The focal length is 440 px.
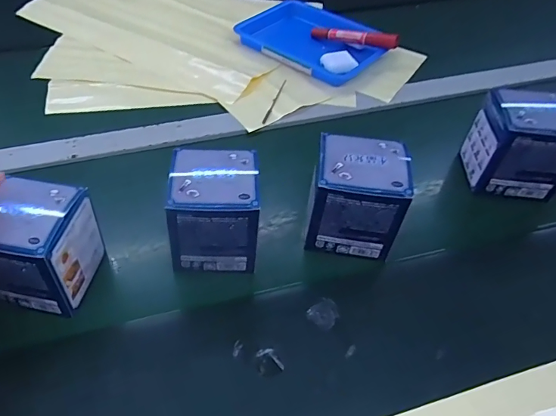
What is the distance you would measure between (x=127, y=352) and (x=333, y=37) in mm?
586

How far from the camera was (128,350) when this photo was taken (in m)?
0.385

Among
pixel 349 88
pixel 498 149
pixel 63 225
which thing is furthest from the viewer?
pixel 349 88

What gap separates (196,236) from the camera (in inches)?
15.09

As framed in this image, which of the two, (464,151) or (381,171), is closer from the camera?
(381,171)

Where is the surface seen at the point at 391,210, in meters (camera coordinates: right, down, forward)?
(0.097, 0.002, 0.404)

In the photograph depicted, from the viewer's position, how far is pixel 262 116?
0.598 m

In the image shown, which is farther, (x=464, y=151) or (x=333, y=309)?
(x=464, y=151)

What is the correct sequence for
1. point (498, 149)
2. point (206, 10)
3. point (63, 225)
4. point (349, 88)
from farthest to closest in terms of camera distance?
point (206, 10)
point (349, 88)
point (498, 149)
point (63, 225)

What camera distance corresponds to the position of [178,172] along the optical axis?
380mm

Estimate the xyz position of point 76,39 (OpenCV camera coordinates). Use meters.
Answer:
(-0.338, -0.284, 0.693)

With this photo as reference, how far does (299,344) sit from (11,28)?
72.6 centimetres

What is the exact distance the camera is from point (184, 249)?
15.62 inches

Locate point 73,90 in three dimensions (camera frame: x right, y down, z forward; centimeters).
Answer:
(-29.8, -17.2, 60.1)

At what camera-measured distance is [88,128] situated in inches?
22.13

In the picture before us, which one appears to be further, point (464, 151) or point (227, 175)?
point (464, 151)

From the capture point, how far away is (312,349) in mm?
373

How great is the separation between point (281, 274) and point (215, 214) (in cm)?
12.5

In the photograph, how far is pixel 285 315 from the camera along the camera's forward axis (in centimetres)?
40.4

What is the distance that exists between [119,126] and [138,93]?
72 millimetres

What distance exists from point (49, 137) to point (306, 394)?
448mm

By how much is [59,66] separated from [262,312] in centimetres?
50.6

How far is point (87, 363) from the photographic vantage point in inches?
14.67
